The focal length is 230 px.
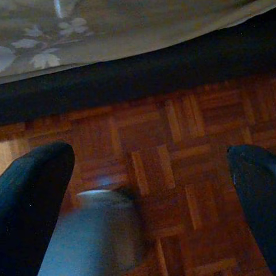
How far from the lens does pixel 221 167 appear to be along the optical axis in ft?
2.208

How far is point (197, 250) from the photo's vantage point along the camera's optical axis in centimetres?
65.9

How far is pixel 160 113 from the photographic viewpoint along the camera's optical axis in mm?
678

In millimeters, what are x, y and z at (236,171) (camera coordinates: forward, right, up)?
(95, 41, -14)

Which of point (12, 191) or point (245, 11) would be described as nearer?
point (12, 191)

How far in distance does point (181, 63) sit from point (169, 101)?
0.219m

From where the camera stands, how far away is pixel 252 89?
685mm

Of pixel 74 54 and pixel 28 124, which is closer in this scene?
pixel 74 54

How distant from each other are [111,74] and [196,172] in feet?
1.247

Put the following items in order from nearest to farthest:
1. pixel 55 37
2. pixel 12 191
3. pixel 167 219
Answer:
pixel 12 191 → pixel 55 37 → pixel 167 219

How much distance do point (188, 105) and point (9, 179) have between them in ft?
2.136

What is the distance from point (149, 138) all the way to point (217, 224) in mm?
316

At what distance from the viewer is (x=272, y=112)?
68.3 cm

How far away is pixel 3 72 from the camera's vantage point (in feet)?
1.267

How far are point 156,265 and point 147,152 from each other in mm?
319

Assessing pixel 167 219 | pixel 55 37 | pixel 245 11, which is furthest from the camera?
pixel 167 219

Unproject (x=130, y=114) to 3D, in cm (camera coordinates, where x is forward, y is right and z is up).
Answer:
(67.6, -2.3, 7.0)

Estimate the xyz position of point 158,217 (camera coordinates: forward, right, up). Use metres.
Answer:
(0.660, 0.057, -0.226)

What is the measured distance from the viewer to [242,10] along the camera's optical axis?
39.6 centimetres

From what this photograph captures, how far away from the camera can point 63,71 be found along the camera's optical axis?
427mm

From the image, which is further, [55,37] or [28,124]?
[28,124]

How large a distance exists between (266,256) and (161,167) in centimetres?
59.5

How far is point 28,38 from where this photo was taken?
0.328 meters
